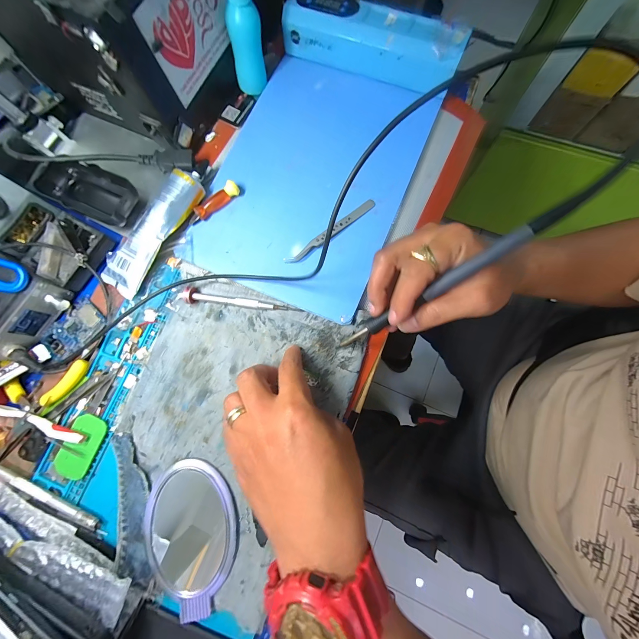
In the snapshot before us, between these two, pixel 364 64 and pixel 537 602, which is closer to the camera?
pixel 364 64

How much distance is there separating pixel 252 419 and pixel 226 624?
0.640ft

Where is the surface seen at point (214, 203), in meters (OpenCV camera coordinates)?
(-0.116, -0.128, 0.296)

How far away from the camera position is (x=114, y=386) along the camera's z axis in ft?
0.901

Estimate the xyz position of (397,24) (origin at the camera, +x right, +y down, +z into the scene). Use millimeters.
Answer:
(86, -323, 293)

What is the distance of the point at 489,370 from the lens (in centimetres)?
47.3

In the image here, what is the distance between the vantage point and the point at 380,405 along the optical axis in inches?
40.27

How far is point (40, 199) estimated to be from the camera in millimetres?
288

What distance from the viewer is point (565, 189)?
822mm

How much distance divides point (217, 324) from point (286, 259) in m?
0.101

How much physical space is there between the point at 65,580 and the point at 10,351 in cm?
21.1

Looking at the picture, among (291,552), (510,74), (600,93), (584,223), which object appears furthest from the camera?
(510,74)

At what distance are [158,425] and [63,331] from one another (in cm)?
14.9

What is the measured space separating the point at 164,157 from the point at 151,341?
0.199m

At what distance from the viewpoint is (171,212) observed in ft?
0.911

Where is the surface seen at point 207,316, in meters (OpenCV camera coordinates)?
(-0.119, -0.003, 0.284)

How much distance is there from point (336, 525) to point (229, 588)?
6.21 inches

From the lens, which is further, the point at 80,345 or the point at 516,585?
the point at 516,585

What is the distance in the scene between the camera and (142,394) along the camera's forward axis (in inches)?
10.66

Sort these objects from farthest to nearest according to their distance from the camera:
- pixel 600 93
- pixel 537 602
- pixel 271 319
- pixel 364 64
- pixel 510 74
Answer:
pixel 510 74, pixel 600 93, pixel 537 602, pixel 364 64, pixel 271 319

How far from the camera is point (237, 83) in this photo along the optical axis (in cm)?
32.8

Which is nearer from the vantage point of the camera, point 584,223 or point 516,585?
point 516,585

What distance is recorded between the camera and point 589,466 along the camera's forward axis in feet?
0.833
